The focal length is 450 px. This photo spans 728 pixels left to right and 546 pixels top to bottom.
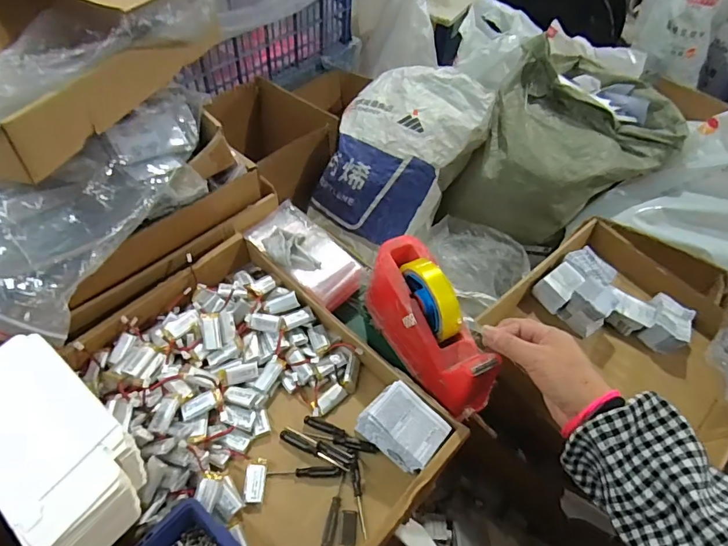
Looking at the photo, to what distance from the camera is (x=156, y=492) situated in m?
0.428

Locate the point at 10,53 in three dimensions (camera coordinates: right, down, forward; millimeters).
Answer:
(-313, -195, 401)

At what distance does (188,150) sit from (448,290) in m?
0.341

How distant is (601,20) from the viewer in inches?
70.99

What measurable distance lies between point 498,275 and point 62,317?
1.027m

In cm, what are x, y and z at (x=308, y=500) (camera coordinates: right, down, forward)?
(-5.7, 23.2, 46.2)

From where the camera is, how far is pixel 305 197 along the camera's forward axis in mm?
1357

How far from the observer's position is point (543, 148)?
46.30 inches

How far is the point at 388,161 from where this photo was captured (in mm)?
1191

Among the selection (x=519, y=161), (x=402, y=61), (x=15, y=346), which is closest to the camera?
(x=15, y=346)

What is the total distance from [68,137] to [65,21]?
4.35 inches

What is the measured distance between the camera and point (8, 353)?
401mm

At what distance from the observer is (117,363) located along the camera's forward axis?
0.493 meters

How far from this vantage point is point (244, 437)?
0.490m

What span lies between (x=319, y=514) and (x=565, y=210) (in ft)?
3.485

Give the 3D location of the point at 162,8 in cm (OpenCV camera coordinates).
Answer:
(-21.5, -28.1, 48.1)

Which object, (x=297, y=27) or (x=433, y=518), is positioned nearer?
(x=433, y=518)

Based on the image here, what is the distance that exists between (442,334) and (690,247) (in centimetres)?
97.5

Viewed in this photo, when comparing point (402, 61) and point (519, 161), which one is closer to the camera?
point (519, 161)

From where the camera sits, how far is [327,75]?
1.614 metres

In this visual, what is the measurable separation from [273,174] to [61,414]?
3.112 ft

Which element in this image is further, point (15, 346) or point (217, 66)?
point (217, 66)

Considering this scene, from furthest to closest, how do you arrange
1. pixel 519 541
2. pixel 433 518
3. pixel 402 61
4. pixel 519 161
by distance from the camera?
pixel 402 61
pixel 519 161
pixel 433 518
pixel 519 541
